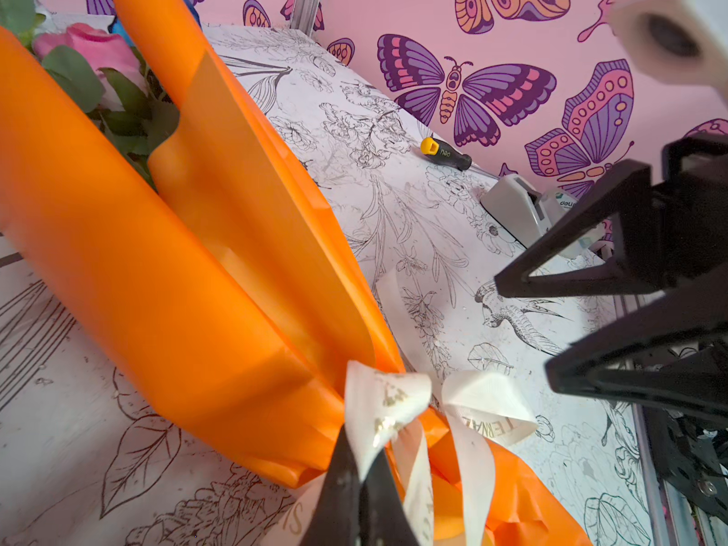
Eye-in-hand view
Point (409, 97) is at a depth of 0.617 metres.
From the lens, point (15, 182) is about 0.106 metres away.
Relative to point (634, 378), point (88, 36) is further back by 0.051 metres.
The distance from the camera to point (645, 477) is 0.269 metres.
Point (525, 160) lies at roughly 0.574 metres from the camera.
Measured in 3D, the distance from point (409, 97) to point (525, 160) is 0.254 metres.
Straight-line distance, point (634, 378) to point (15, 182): 0.234 metres.
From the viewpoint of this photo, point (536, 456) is 0.236 metres away.
